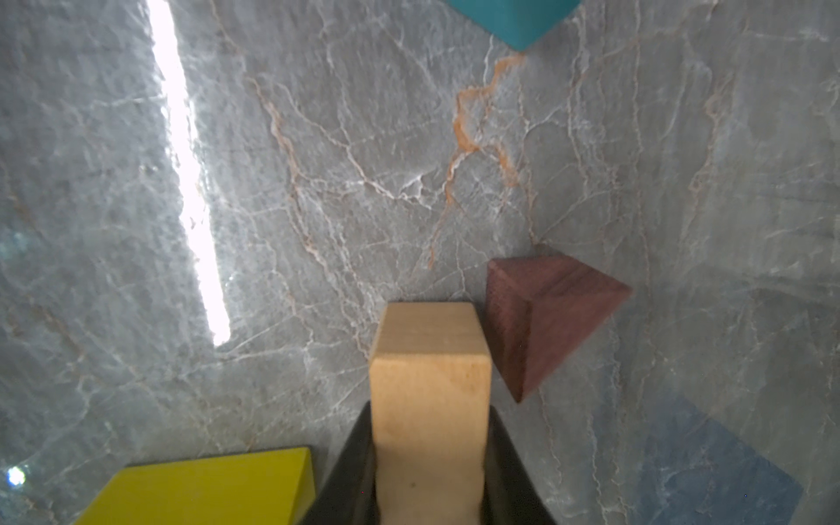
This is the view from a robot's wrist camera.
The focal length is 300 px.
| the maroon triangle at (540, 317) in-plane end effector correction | right by 2.8 centimetres and up by 4.2 centimetres |
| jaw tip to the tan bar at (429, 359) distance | 3.8 centimetres |
